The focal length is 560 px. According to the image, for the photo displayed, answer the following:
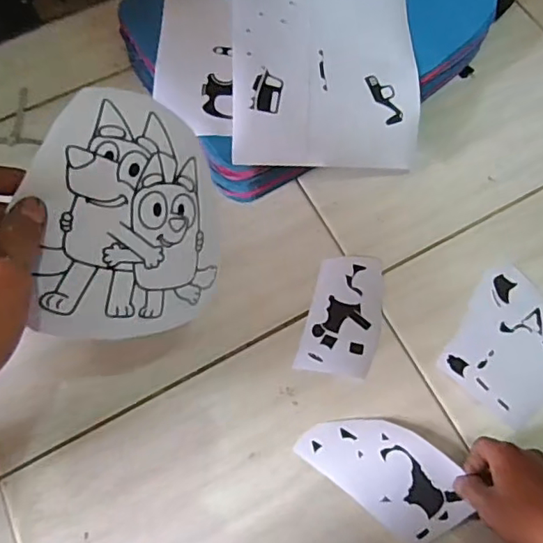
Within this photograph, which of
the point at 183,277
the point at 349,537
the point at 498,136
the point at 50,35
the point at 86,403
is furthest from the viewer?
the point at 50,35

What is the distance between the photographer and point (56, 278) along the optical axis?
340 mm

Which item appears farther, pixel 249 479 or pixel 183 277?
pixel 249 479

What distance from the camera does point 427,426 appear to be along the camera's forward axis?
537 millimetres

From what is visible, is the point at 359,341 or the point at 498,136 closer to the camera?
the point at 359,341

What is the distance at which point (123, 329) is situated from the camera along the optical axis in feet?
1.223

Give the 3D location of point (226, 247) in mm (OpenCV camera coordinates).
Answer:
(-48, -27, 607)

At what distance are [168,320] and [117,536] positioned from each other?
24.5 centimetres

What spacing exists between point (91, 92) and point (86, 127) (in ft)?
0.089

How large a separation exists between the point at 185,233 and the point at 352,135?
28.4 centimetres

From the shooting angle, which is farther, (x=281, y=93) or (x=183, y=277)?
(x=281, y=93)

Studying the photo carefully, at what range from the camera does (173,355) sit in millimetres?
573

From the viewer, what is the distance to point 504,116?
0.647m

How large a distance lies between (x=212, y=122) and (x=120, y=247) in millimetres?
288

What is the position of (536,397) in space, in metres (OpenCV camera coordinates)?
(0.259, 0.123, 0.537)

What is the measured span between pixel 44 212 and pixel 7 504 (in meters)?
0.337

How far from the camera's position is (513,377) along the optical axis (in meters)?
0.543

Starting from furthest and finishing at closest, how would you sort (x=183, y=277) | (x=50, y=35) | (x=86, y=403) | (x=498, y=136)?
(x=50, y=35), (x=498, y=136), (x=86, y=403), (x=183, y=277)

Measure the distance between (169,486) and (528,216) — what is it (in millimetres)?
464

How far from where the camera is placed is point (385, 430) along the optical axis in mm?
533

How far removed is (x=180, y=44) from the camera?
644mm

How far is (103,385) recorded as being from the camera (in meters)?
0.567

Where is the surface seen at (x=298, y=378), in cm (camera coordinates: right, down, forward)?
(2.8, 10.6, 56.0)
